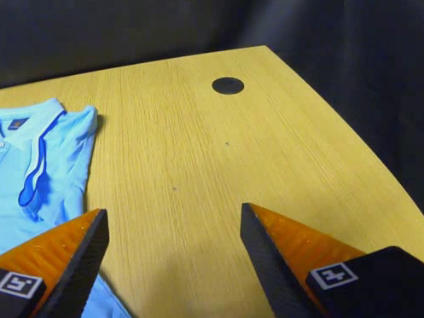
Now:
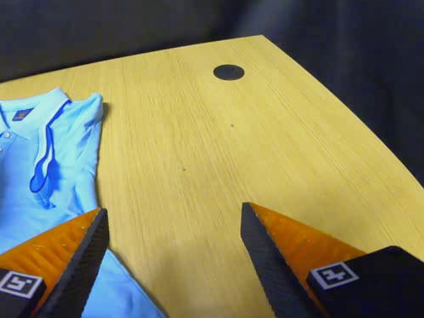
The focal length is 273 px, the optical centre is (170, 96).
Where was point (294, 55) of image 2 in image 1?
[298, 66]
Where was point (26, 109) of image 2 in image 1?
[21, 118]
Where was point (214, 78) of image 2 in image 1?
[212, 91]
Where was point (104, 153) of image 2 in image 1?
[95, 169]
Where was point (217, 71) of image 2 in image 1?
[216, 84]
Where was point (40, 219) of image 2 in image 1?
[29, 231]
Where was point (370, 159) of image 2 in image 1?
[368, 181]
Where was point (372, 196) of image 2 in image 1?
[366, 221]
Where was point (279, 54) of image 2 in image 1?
[281, 67]
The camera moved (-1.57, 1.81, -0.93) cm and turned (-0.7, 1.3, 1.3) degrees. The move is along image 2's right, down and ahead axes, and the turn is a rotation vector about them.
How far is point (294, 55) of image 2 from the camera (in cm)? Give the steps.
In image 1: (298, 66)
Lens distortion: too large to triangulate
Estimated depth: about 68.2 cm
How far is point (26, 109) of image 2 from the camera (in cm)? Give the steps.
In image 1: (21, 118)
Lens distortion: too large to triangulate
Estimated depth: about 42.9 cm
